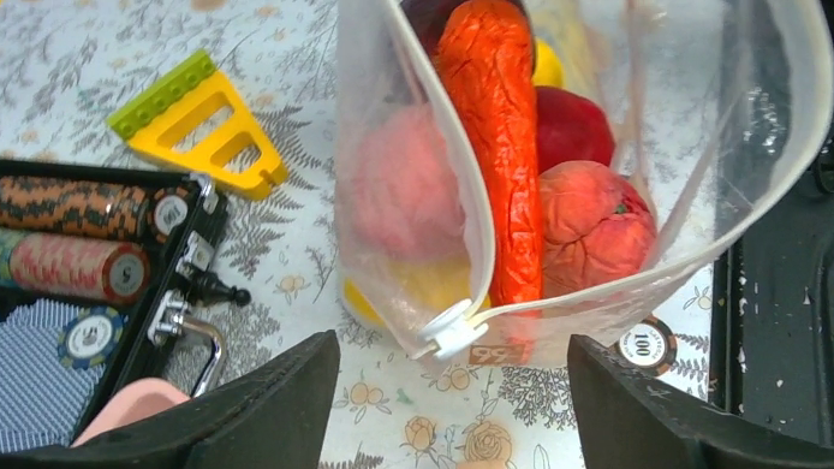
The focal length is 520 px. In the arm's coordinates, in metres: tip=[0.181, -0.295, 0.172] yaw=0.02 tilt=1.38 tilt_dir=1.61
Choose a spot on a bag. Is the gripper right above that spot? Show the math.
Bag: pixel (704, 75)
Spot straight below the gripper: (484, 452)
Error right in the picture ≈ 0.178 m
Error up in the picture ≈ 0.274 m
Picture right, in the arm's axes = (cos(yaw), sin(yaw)) = (cos(0.02), sin(0.02)) = (1.000, 0.020)
Picture up, in the arm's axes = (-sin(yaw), cos(yaw)) = (-0.020, 1.000)
Move = error right · picture right + error up · picture up = 0.178 · (1.000, 0.020) + 0.274 · (-0.020, 1.000) = (0.173, 0.278) m
Goal = tip + move = (0.181, -0.295) + (0.173, 0.278) = (0.354, -0.017) m
Distance to move = √(0.173² + 0.278²) = 0.327 m
Lined up (within 0.02 m)? 0.327 ≥ 0.02, so no
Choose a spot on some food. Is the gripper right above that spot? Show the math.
Food: pixel (599, 219)
Spot straight below the gripper: (484, 452)
Error right in the picture ≈ 0.052 m
Error up in the picture ≈ 0.055 m
Picture right, in the arm's axes = (cos(yaw), sin(yaw)) = (cos(0.02), sin(0.02)) = (1.000, 0.020)
Picture up, in the arm's axes = (-sin(yaw), cos(yaw)) = (-0.020, 1.000)
Move = error right · picture right + error up · picture up = 0.052 · (1.000, 0.020) + 0.055 · (-0.020, 1.000) = (0.051, 0.056) m
Goal = tip + move = (0.181, -0.295) + (0.051, 0.056) = (0.232, -0.239) m
Distance to move = √(0.051² + 0.056²) = 0.076 m
Lined up (within 0.02 m)? 0.076 ≥ 0.02, so no
